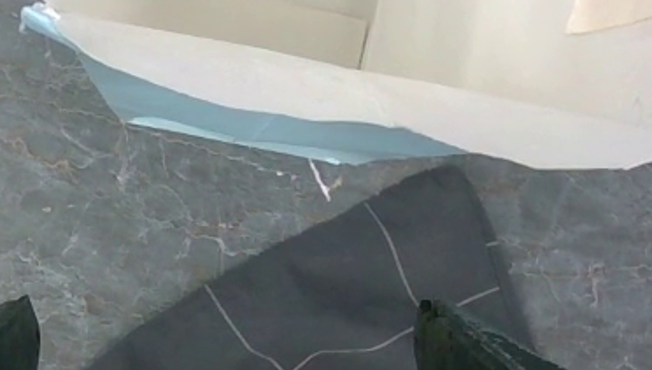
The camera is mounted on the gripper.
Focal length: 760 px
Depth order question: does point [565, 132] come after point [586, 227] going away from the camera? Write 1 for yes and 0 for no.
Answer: 0
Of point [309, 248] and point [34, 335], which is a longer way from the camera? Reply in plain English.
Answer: I'd go with point [309, 248].
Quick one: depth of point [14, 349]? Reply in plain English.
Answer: I'd estimate 12.4 centimeters.
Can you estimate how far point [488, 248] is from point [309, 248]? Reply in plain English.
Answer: About 9.1 centimeters, straight-line.
